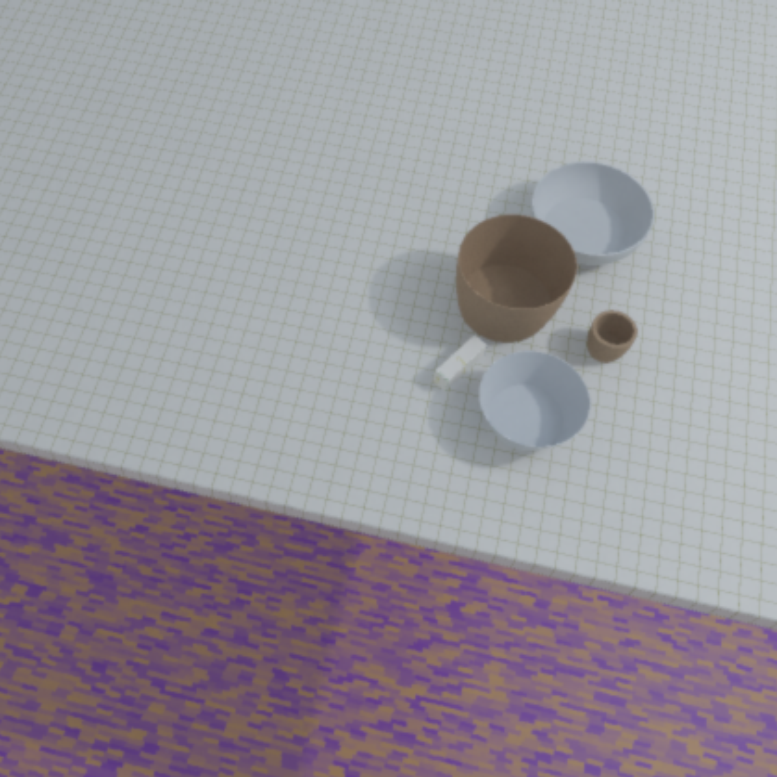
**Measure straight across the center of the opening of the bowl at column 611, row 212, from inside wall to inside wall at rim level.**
15.8 centimeters

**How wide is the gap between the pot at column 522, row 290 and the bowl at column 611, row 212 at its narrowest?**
1.9 centimeters

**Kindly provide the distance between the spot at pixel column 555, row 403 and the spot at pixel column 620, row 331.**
13.4 centimeters

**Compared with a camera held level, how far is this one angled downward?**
60 deg

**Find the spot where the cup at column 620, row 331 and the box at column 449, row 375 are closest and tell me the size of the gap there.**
13.0 centimeters

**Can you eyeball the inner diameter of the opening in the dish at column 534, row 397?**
13.2 centimeters

